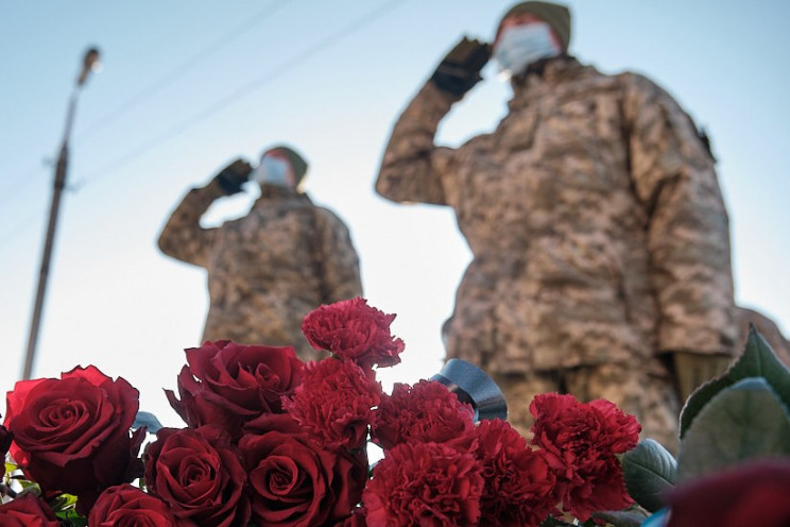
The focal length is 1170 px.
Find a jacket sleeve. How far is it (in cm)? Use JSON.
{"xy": [681, 223], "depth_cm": 213.1}
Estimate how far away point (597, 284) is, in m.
2.142
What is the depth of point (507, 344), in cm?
215.3
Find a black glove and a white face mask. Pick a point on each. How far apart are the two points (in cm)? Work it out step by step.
Black glove: pixel (462, 67), depth ≈ 264.0 cm
White face mask: pixel (525, 47), depth ≈ 250.2 cm
Gap across the image ≈ 12.8 cm
Depth gap = 264.0 − 250.2 = 13.8 cm
Total distance = √(gap across the image² + depth gap²) = √(12.8² + 13.8²) = 18.8 cm
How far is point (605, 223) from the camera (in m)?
2.204
